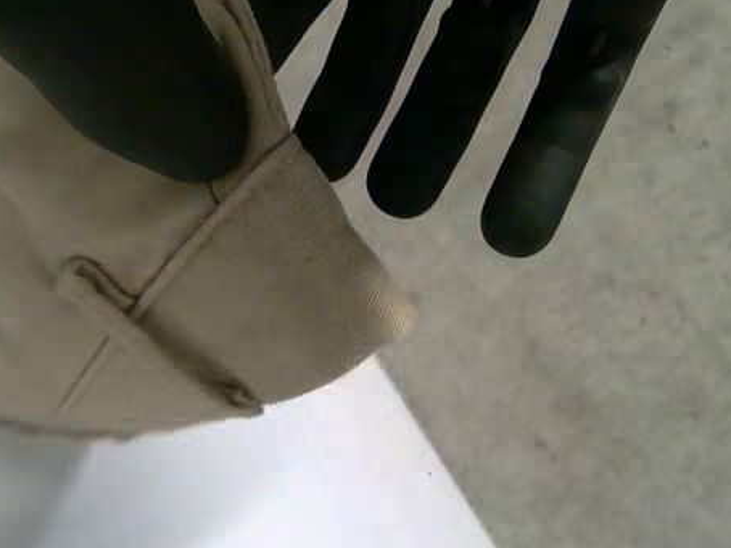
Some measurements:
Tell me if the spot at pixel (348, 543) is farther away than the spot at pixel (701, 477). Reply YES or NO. NO
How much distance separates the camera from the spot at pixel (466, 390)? 72.0 cm
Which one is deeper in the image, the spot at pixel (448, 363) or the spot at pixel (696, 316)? the spot at pixel (448, 363)
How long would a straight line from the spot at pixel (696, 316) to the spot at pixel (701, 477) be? 15.5 cm
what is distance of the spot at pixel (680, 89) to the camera 60.1 cm
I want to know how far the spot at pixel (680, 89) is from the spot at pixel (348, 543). 50.1 cm
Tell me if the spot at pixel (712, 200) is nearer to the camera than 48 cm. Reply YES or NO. NO
